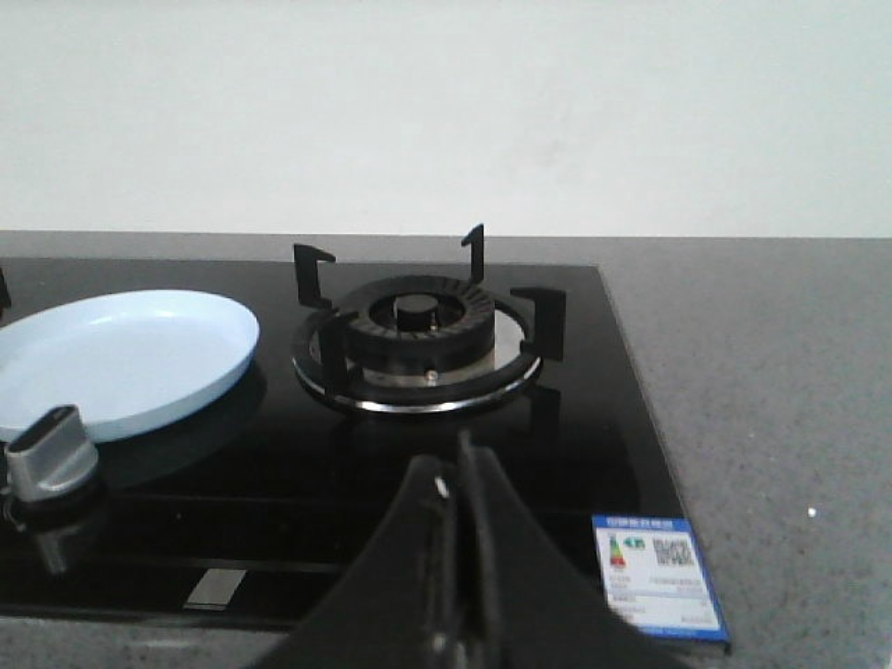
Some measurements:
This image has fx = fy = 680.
- width of the label sticker in scene: 1.8 inches
- lens-to-plate @ (141,358) distance: 18.7 inches
- range to the label sticker: 11.5 inches
